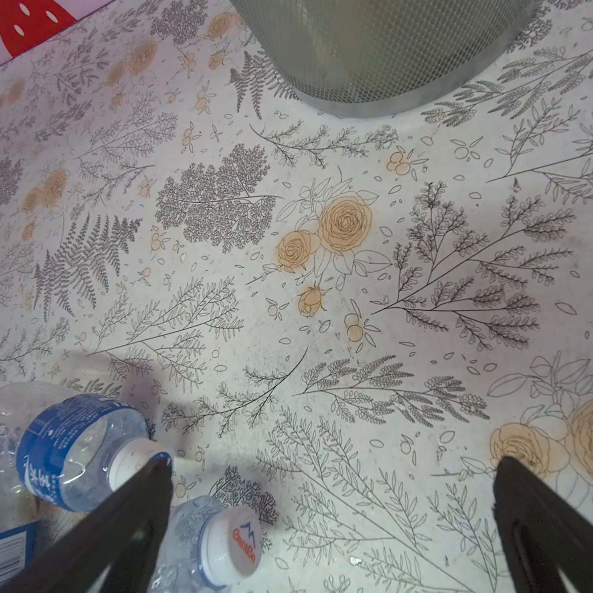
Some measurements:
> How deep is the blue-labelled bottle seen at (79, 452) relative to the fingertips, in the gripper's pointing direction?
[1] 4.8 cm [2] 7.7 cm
[2] 7.7 cm
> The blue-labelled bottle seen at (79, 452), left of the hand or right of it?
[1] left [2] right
[1] left
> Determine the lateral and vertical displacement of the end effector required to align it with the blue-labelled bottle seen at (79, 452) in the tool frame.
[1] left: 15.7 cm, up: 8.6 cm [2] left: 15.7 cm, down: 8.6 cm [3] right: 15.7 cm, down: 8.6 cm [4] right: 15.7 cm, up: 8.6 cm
[2] left: 15.7 cm, down: 8.6 cm
